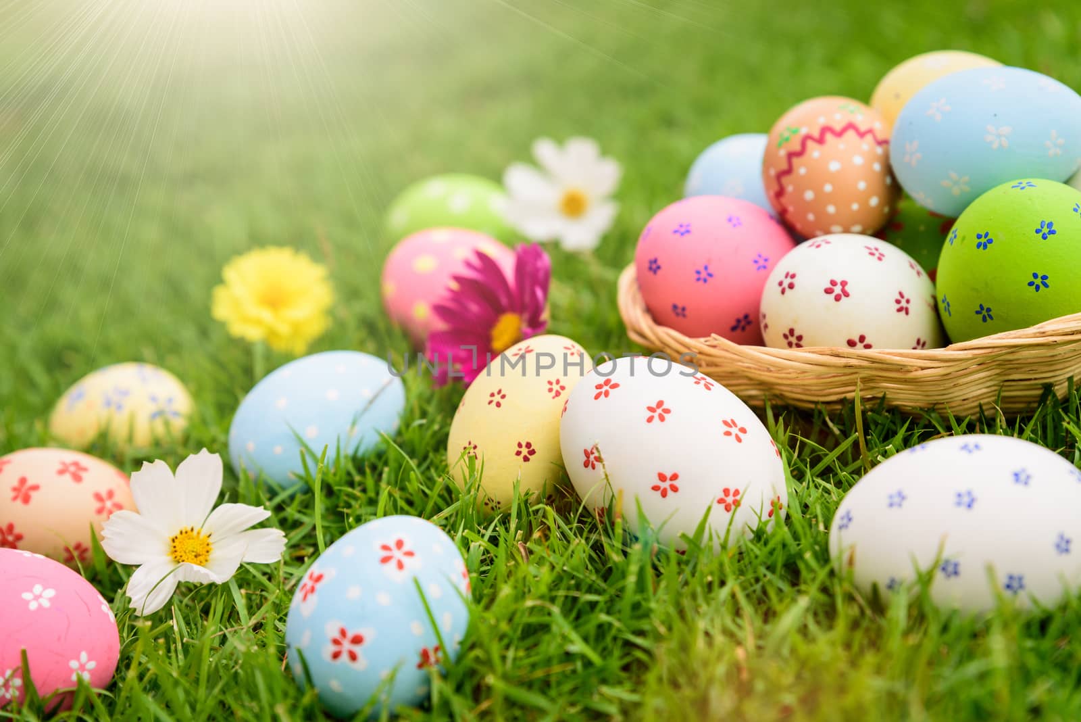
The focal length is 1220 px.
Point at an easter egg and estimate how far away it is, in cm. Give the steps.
Pixel: (670, 452)
Endpoints: (567, 402), (785, 506)
Apparent span = √((785 - 567)² + (506 - 402)²) = 242 px
Real span ≈ 6.1 cm
Depth = focal length × real span / apparent span = 1220 × 6.1 / 242 = 30.8 cm
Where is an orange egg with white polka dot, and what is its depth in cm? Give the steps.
Pixel: (830, 167)
Endpoints: (810, 99), (852, 232)
Apparent span = √((852 - 810)² + (232 - 99)²) = 139 px
Real span ≈ 4.2 cm
Depth = focal length × real span / apparent span = 1220 × 4.2 / 139 = 36.9 cm
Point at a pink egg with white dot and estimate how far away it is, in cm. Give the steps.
Pixel: (709, 266)
Endpoints: (659, 323), (760, 207)
Apparent span = √((760 - 659)² + (323 - 207)²) = 154 px
Real span ≈ 4.7 cm
Depth = focal length × real span / apparent span = 1220 × 4.7 / 154 = 37.2 cm
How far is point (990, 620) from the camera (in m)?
0.277
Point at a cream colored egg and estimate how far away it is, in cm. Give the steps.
Pixel: (516, 420)
Endpoints: (479, 497), (557, 337)
Apparent span = √((557 - 479)² + (497 - 337)²) = 178 px
Real span ≈ 4.9 cm
Depth = focal length × real span / apparent span = 1220 × 4.9 / 178 = 33.6 cm
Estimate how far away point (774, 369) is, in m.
0.336
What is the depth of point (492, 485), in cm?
33.4
